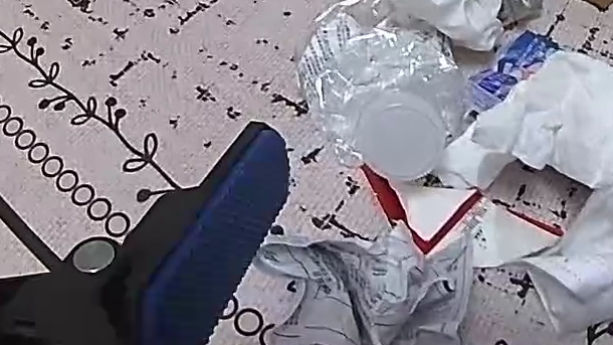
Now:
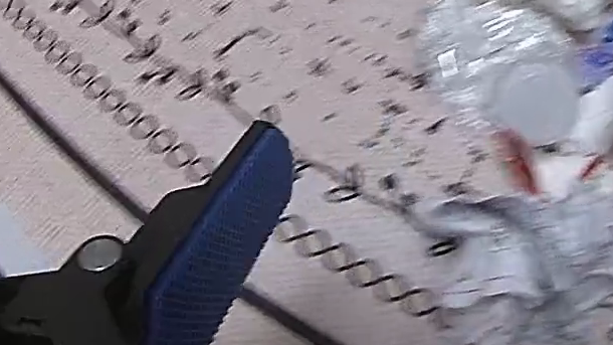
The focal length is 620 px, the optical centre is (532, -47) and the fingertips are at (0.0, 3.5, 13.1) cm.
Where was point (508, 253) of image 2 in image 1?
[330, 302]
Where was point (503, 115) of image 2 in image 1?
[360, 149]
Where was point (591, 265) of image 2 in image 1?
[414, 321]
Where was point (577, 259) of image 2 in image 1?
[388, 317]
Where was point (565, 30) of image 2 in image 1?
[457, 52]
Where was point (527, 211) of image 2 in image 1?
[358, 257]
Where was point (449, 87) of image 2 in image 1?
[326, 114]
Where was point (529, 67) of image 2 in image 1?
[392, 97]
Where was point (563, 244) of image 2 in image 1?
[383, 298]
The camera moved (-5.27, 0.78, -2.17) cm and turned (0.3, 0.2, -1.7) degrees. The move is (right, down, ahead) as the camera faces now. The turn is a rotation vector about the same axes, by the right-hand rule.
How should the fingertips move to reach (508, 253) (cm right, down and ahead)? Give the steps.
In image 1: (330, 302)
Lens distortion: too large to triangulate
Depth by eye ≈ 16.4 cm
Right of the camera ≈ -0.7 cm
Down from the camera ≈ 8.7 cm
Offset = (right, down, depth) - fingertips = (-0.7, 8.7, 16.4) - (0.0, 3.5, 13.1) = (-0.7, 5.2, 3.3) cm
Would closing now pinch that exact spot? no
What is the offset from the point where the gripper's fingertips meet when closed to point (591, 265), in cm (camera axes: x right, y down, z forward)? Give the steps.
In image 1: (414, 321)
Lens distortion: too large to triangulate
Depth by eye ≈ 16.6 cm
Right of the camera ≈ 1.7 cm
Down from the camera ≈ 9.2 cm
Offset = (right, down, depth) - fingertips = (1.7, 9.2, 16.6) - (0.0, 3.5, 13.1) = (1.7, 5.7, 3.5) cm
Would closing now pinch that exact spot? no
